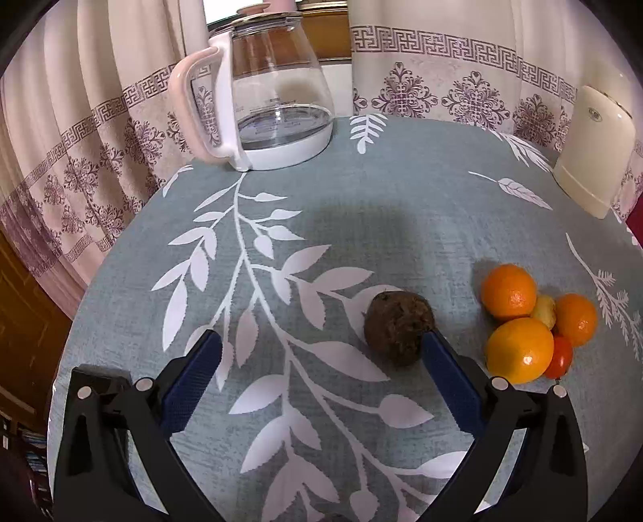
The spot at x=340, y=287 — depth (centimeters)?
15.7
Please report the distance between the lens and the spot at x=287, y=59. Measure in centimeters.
20.4
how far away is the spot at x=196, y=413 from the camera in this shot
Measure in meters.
0.108
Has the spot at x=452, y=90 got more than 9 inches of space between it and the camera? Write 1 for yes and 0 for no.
1
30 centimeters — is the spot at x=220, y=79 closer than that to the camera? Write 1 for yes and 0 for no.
1
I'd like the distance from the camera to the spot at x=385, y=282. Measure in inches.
6.1
